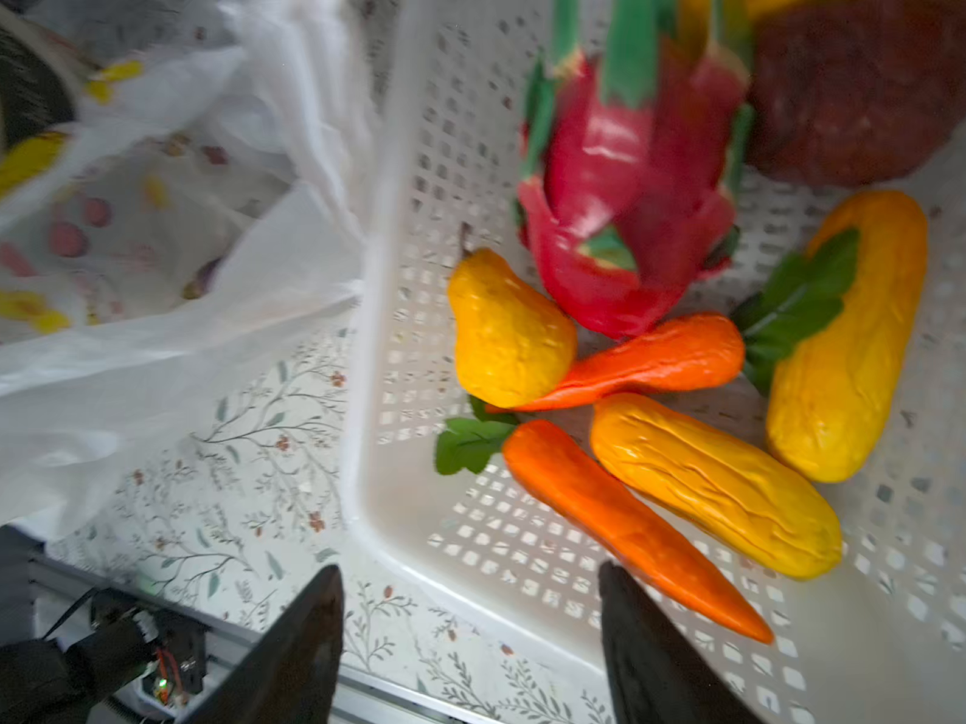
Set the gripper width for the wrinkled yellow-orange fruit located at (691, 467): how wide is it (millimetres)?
43 mm.
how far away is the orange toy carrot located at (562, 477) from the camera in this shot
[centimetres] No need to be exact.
22 cm.
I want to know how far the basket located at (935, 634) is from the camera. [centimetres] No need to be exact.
16 cm.
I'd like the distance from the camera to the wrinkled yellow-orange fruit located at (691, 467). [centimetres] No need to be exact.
19 cm.
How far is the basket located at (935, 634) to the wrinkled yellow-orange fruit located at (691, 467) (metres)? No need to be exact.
0.10 m.
